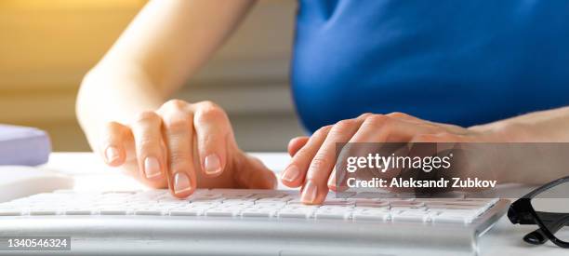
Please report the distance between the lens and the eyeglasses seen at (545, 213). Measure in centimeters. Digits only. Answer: 80.1
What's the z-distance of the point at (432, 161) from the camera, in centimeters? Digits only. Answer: 90.0
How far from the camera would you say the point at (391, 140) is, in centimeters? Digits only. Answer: 92.6
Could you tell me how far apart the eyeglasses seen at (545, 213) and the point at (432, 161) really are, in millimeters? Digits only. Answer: 120
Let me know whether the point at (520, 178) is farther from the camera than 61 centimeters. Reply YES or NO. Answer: YES
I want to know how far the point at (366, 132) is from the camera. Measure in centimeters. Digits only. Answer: 90.0
